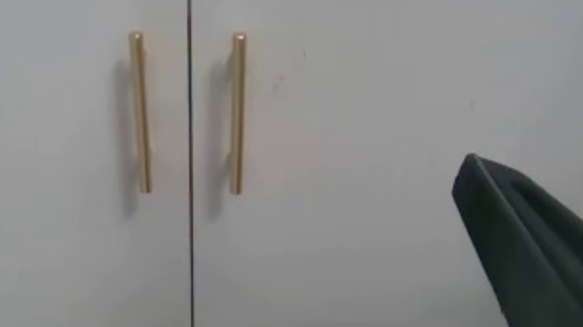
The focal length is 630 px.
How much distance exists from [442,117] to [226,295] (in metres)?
0.283

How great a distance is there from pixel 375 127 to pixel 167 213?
21.2cm

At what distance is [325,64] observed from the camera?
54.2 cm

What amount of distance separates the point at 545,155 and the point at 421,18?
0.190 m

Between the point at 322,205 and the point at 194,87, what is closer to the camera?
the point at 194,87

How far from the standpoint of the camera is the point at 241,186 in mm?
561

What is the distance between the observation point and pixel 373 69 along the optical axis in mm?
550

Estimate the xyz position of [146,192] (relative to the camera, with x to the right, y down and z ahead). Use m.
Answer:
(-0.130, 0.025, 0.545)

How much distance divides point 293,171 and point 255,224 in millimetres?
70

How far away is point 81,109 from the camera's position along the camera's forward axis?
53.2 cm

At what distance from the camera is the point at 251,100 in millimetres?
551

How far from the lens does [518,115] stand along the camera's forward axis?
0.592 metres

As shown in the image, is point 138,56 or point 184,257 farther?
point 184,257

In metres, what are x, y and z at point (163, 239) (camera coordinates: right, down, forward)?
(-0.129, 0.077, 0.617)

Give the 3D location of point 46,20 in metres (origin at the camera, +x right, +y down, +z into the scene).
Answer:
(-0.198, -0.118, 0.488)

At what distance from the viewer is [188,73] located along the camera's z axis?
531 millimetres

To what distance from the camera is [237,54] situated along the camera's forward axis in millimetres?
493

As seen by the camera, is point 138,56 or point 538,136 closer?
point 138,56

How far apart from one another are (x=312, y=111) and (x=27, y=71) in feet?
0.819

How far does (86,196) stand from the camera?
0.578 meters

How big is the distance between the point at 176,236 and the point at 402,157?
0.229 m
